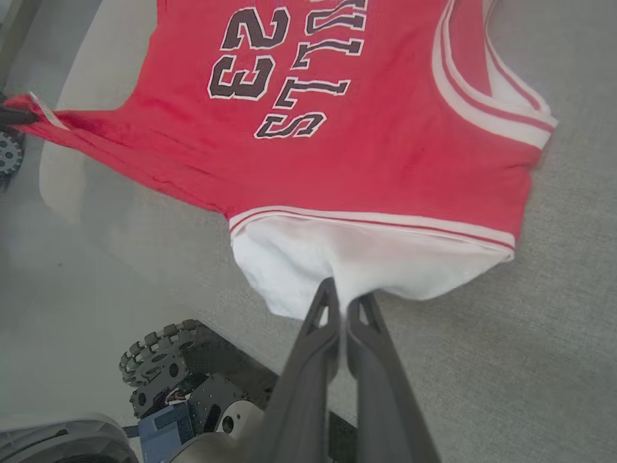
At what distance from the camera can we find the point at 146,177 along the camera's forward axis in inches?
12.42

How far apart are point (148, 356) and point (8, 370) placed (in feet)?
3.530

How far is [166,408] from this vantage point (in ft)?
1.939

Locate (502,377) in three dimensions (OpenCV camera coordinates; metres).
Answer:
(0.113, 0.085, 0.167)

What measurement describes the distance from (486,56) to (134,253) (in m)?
0.394

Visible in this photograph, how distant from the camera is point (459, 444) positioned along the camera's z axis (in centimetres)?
17.4

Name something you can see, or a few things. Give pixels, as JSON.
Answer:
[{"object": "sleeve", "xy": [351, 263]}]

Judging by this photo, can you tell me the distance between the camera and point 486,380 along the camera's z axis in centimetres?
17.1

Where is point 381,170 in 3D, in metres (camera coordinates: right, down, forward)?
(0.048, -0.041, 0.210)

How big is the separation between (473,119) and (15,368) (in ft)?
5.526

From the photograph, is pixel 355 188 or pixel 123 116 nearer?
pixel 355 188

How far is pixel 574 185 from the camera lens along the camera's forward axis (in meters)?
0.165

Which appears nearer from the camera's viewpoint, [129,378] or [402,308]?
[402,308]

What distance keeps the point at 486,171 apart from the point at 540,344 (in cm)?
10.4

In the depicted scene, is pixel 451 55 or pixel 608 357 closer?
pixel 608 357

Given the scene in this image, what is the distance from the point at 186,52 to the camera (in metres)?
0.348

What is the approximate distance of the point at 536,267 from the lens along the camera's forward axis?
0.167 metres

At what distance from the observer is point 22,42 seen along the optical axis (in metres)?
1.760
